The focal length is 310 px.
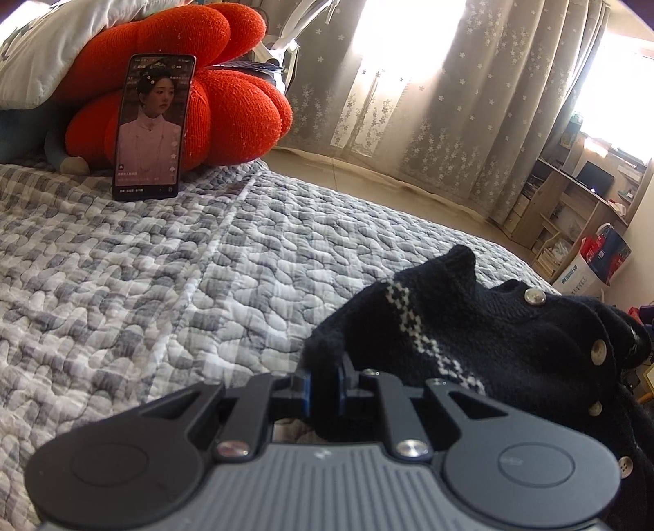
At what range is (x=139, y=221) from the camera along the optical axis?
24.2 cm

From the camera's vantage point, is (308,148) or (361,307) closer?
(361,307)

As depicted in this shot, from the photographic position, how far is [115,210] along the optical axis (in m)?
0.24

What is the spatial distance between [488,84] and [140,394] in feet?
7.46

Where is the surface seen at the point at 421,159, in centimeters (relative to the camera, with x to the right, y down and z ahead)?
(68.1, -86.8, 185.9)

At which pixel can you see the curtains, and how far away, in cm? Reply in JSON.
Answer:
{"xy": [450, 102], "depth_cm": 158.2}

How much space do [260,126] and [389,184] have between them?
5.909ft

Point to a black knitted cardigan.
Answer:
(491,339)

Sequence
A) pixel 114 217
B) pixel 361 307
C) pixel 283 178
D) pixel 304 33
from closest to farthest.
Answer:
pixel 361 307, pixel 114 217, pixel 283 178, pixel 304 33

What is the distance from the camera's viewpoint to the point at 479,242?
0.45 m

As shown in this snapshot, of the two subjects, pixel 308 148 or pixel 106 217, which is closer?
pixel 106 217

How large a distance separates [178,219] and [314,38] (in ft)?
5.85

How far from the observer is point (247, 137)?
0.33m

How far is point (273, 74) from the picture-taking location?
1.872 feet

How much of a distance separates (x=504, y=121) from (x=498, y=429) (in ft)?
7.71

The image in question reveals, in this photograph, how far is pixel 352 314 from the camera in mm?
162

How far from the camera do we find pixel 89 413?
11.0 cm

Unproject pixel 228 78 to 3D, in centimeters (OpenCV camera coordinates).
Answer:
(-12.3, -28.1, 32.6)

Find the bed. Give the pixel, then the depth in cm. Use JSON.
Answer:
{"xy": [164, 286], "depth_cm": 19.1}

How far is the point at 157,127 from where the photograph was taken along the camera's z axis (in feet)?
0.82
